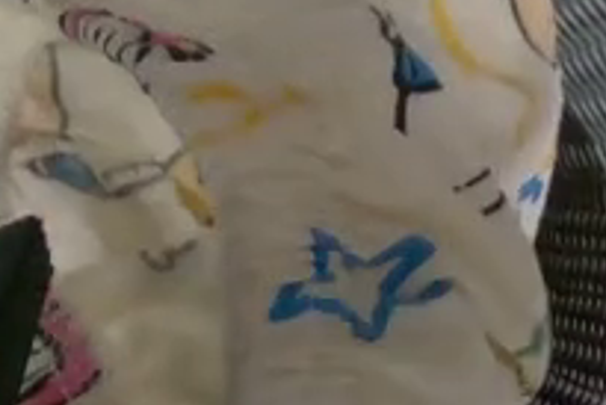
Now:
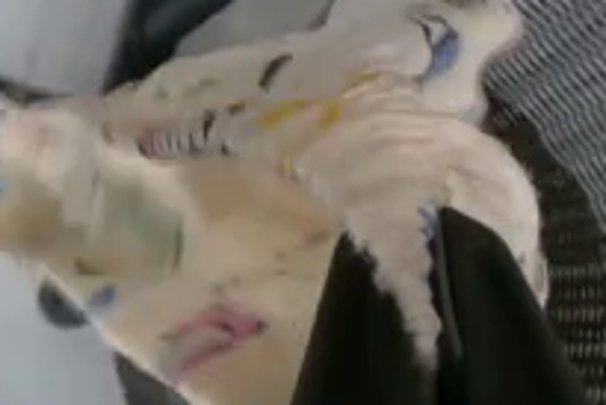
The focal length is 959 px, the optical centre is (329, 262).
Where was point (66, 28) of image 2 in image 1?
out of view
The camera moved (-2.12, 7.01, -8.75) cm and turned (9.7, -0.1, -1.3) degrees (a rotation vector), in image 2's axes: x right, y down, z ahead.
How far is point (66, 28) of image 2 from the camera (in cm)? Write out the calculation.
Match in image 1: out of view, so can't triangulate
Depth ≈ 67.2 cm
